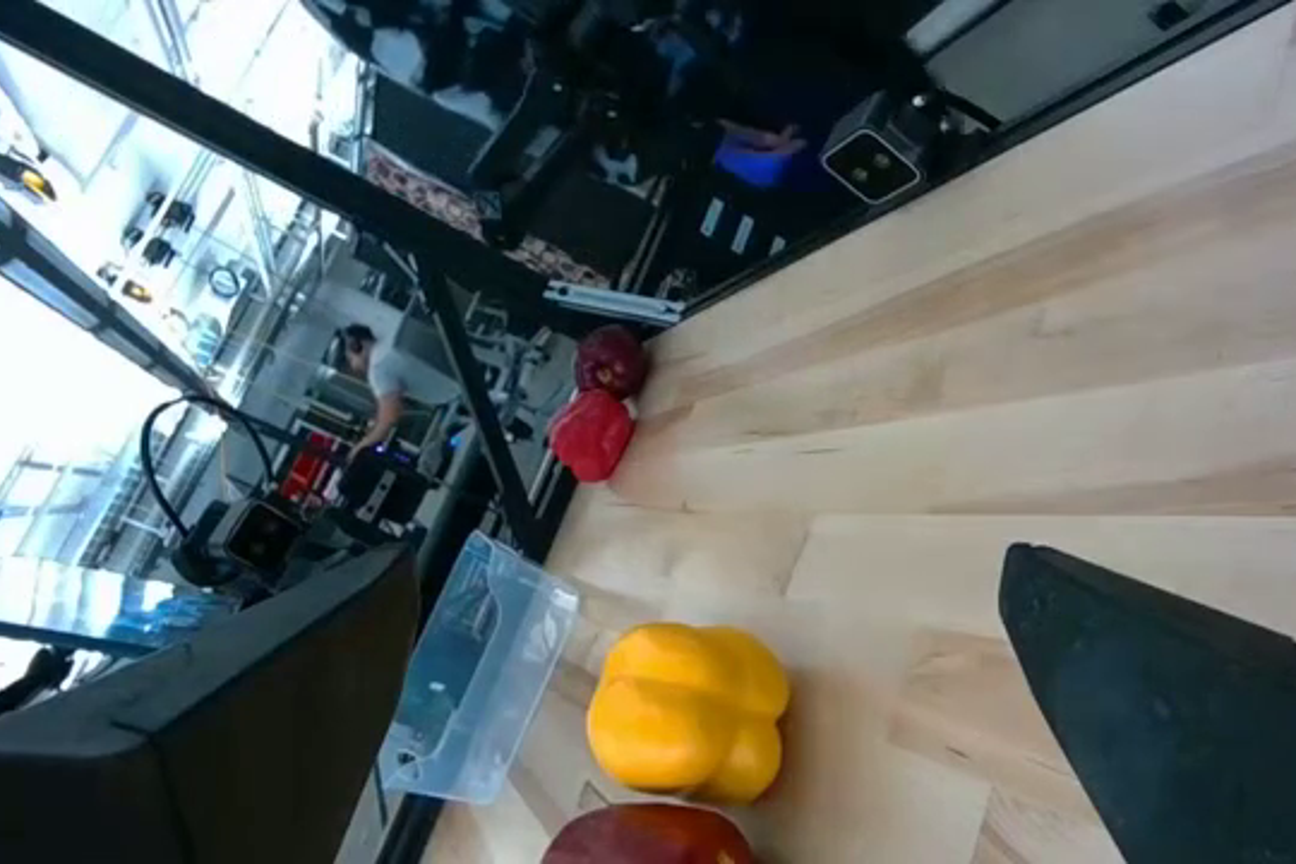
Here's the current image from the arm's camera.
[request] What does the yellow pepper measure across? Tell me briefly.
[reply] Looks like 7.6 centimetres.
[request] Find the distance between the yellow pepper and the camera. Tell me briefly.
[reply] I'd estimate 30.0 centimetres.
